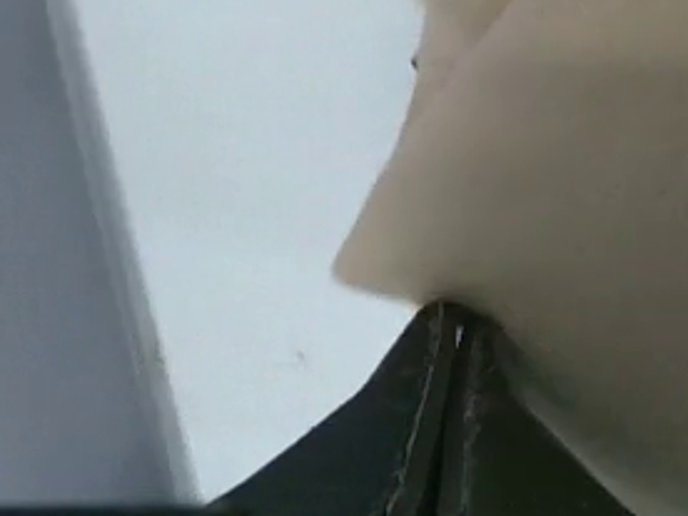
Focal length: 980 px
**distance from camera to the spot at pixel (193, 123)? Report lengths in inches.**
Roughly 8.7 inches.

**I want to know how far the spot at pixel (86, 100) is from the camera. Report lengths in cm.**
Around 24.0 centimetres.

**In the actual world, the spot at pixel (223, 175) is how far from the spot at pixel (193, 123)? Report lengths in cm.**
Approximately 1.3 centimetres.

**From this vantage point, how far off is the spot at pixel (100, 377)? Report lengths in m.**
Close to 0.292 metres.

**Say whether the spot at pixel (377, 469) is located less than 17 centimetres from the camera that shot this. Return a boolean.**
true

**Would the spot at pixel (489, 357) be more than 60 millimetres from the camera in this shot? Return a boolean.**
true

